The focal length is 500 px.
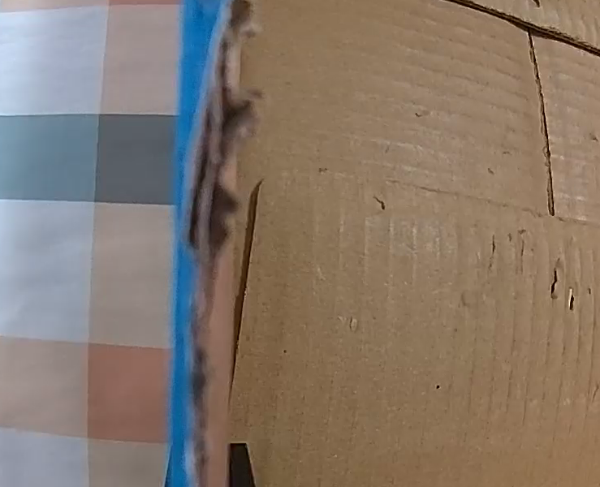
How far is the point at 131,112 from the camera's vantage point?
0.15m

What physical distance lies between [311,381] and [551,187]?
116 mm

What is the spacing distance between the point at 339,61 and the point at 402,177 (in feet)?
0.15

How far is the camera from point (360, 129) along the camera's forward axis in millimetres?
162

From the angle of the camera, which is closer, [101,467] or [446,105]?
[101,467]

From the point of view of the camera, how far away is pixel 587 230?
17.1cm

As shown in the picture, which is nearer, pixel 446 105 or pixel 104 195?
pixel 104 195

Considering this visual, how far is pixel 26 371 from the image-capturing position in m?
0.14

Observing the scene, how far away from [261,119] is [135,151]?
4.1 cm

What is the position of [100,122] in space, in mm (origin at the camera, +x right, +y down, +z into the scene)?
(-63, -41, 150)

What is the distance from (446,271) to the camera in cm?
15.7

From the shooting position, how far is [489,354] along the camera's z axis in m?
0.16

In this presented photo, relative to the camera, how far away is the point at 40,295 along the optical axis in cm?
14.0

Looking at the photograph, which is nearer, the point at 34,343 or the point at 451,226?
the point at 34,343

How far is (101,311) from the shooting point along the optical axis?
14.3 centimetres

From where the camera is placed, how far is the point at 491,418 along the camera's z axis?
0.15 m

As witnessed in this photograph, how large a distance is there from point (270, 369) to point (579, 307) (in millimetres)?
117

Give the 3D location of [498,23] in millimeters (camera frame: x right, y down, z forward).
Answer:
(84, -92, 180)

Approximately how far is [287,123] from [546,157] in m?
0.10

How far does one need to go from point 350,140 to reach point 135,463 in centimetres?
12.4

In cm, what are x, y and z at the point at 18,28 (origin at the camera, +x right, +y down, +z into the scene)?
(-9.6, -8.3, 14.9)
